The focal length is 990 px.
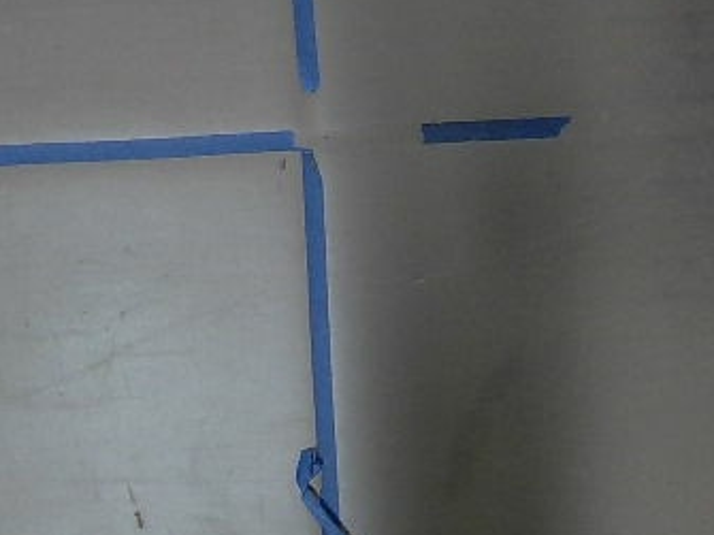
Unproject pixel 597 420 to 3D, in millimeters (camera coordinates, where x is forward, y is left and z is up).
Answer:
(517, -127, -81)

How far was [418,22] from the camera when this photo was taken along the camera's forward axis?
0.490 m

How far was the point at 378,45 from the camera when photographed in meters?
0.492

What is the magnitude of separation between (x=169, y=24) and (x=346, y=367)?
7.61 inches

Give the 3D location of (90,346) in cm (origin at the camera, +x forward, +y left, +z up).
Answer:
(50.7, 13.8, -4.1)

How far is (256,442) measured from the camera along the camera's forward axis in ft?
1.690

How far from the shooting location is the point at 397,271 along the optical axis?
0.505 metres

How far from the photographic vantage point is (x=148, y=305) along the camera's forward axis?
1.658 ft

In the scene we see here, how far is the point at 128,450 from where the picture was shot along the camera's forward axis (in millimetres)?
515

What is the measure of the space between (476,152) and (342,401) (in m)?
0.146

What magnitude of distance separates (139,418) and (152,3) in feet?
0.691

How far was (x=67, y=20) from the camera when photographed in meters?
0.488

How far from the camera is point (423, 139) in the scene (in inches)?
19.59

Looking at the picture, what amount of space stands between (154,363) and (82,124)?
126 mm

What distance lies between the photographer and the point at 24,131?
0.494 m

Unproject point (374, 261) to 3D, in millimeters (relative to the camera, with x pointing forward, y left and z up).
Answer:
(505, -9, 3)

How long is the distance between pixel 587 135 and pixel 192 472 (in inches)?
10.53

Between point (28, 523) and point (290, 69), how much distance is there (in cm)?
27.5
